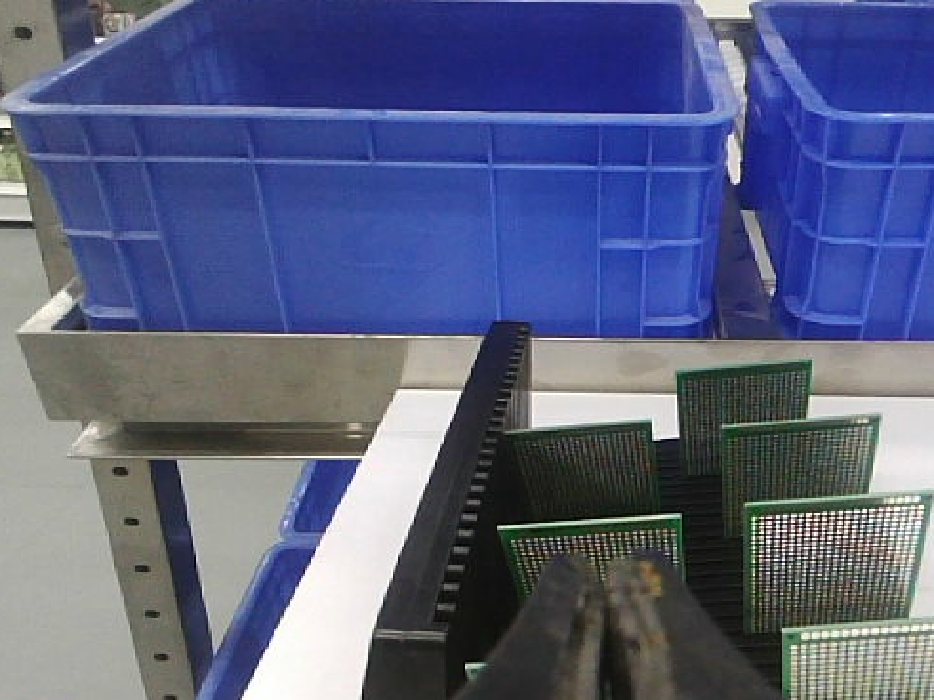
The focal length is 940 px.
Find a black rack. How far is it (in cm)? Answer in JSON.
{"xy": [450, 540], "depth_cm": 29.0}
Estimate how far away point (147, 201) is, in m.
0.553
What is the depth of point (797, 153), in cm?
57.6
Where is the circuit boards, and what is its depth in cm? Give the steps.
Location: (833, 561)
Edges: (744, 569), (921, 556)
Apparent span = sqrt((921 - 744)^2 + (569 - 556)^2) = 177 px
Actual span ≈ 6.1 cm
Distance = focal length * actual span / apparent span = 940 * 6.1 / 177 = 32.4 cm
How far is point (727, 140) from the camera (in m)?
0.544
